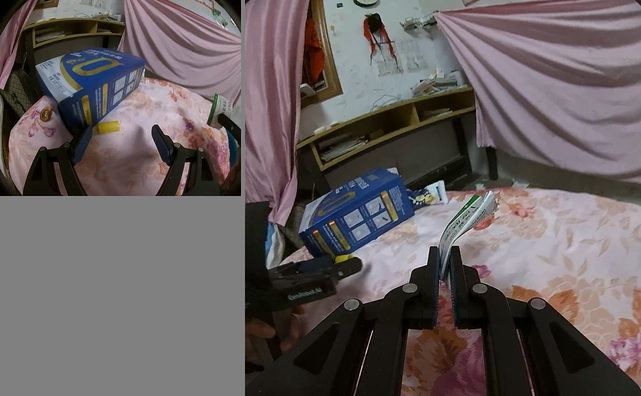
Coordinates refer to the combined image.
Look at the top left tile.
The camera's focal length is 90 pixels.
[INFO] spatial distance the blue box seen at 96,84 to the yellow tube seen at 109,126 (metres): 0.061
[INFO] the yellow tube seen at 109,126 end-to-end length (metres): 0.029
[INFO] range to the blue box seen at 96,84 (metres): 0.086
